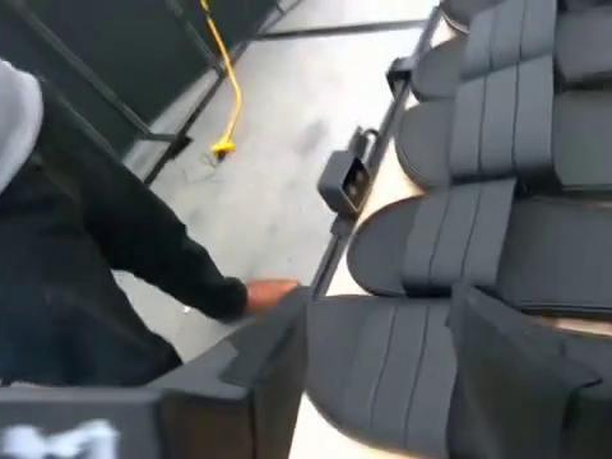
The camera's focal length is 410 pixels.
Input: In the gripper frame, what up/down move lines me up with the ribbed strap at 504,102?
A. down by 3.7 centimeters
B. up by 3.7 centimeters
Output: B.
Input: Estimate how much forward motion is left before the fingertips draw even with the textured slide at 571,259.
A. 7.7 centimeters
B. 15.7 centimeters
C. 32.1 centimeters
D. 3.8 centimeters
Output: B.
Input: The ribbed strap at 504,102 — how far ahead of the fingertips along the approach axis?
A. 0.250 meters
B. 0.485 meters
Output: A.
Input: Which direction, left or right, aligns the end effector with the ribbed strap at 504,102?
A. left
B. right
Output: B.
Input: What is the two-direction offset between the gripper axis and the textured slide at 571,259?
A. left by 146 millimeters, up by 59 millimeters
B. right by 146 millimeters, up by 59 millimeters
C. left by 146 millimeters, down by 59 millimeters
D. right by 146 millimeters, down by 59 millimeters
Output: D.
